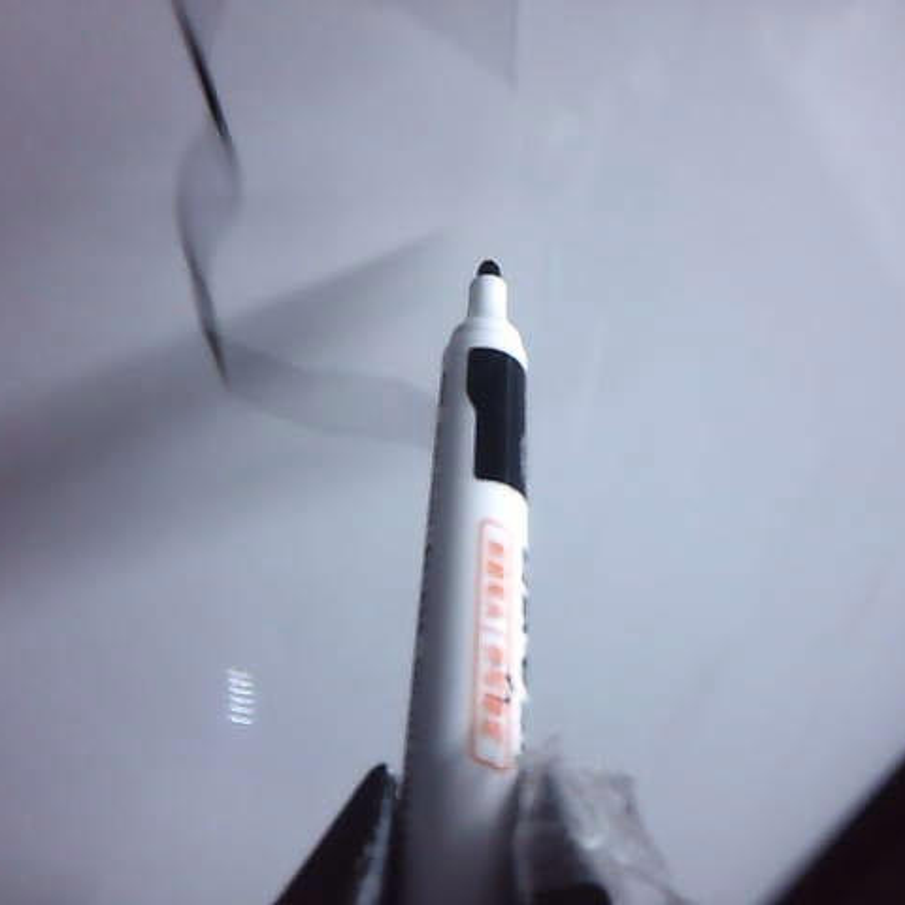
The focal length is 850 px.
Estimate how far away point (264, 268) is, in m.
0.207
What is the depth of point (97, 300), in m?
0.219
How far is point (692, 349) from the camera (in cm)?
20.9
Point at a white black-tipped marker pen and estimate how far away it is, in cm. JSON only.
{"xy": [468, 668], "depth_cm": 9.8}
